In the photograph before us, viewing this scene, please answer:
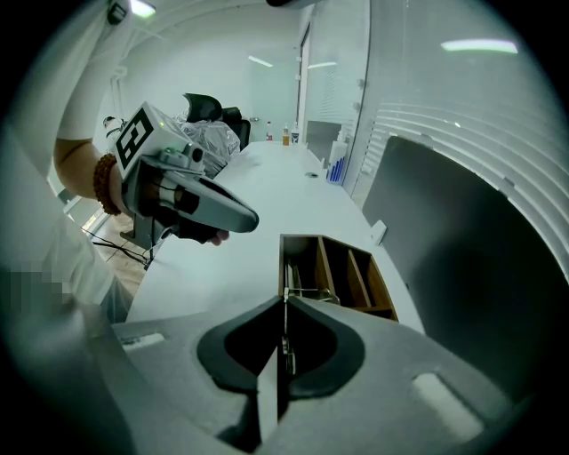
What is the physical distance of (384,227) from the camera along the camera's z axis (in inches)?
11.89

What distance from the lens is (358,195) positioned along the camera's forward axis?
1.410 ft

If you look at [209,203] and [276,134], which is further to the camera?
[276,134]

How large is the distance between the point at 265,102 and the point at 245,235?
251.7 cm

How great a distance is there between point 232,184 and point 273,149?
0.661 metres

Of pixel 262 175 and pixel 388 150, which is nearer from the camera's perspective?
pixel 388 150

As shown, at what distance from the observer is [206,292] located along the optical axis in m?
0.212

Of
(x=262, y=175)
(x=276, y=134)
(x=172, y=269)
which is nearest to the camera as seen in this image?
(x=172, y=269)

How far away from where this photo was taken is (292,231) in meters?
0.345

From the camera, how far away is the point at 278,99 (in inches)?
67.40

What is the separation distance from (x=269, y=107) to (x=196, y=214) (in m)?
2.582

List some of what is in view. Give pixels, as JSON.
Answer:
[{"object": "wooden container", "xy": [383, 293]}]

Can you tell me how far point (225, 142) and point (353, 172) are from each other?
728 mm

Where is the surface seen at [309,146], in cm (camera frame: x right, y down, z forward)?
(20.1, -66.5, 102.9)

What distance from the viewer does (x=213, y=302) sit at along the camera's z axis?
20.1 centimetres

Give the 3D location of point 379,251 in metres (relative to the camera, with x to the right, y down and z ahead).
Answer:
(0.243, 0.070, 0.307)

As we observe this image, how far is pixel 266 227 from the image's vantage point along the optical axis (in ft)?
1.143

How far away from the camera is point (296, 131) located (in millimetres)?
1088
